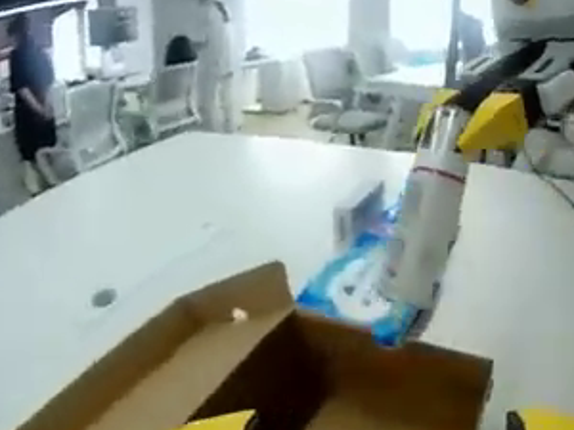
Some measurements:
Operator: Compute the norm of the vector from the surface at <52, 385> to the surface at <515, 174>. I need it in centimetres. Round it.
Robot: 87 cm
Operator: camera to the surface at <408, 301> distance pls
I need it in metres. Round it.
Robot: 0.22 m
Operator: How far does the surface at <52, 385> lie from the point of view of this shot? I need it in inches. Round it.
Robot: 14 in
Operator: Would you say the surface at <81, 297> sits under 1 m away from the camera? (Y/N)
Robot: Y
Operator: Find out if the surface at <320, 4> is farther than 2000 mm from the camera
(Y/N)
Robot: Y
